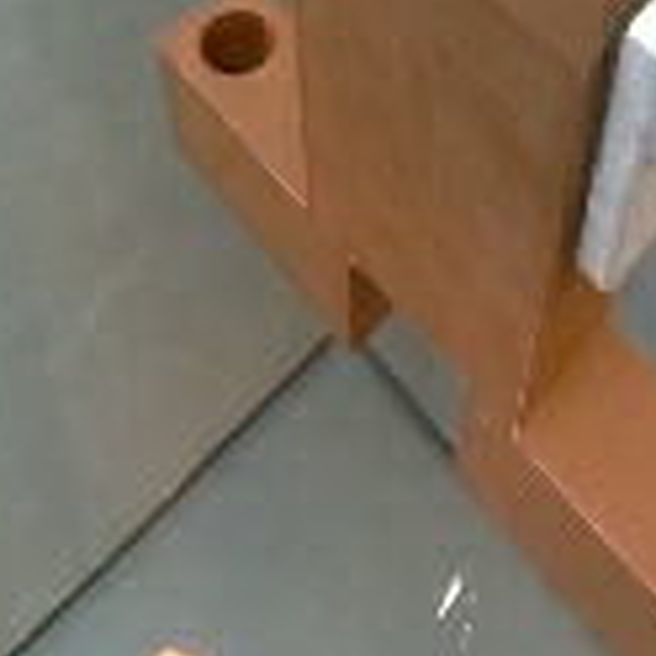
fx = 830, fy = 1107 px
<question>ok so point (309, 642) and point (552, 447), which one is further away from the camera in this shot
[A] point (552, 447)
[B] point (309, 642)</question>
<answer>B</answer>
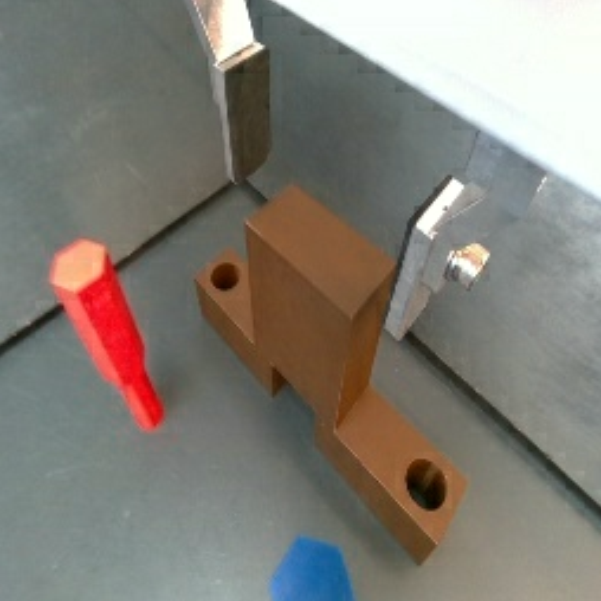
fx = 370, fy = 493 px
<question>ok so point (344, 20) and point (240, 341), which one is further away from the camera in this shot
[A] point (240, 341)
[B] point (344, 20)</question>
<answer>A</answer>
